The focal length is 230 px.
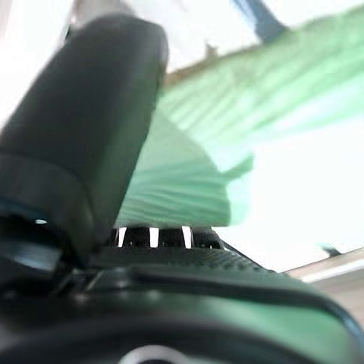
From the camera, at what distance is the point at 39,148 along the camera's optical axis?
4.7cm

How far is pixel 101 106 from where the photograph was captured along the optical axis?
60mm

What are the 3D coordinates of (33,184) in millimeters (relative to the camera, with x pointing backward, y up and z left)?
(-43, 0, 30)

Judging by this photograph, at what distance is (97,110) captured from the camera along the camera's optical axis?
0.191 ft

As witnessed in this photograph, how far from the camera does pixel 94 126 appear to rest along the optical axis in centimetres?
5.6

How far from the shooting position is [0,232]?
4.6cm

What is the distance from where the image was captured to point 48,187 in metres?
0.04

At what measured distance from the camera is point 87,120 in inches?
2.17

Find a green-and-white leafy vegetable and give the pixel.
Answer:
(259,151)

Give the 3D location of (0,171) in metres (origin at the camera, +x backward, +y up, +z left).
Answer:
(-0.043, 0.002, 0.038)

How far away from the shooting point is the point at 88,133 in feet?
0.18
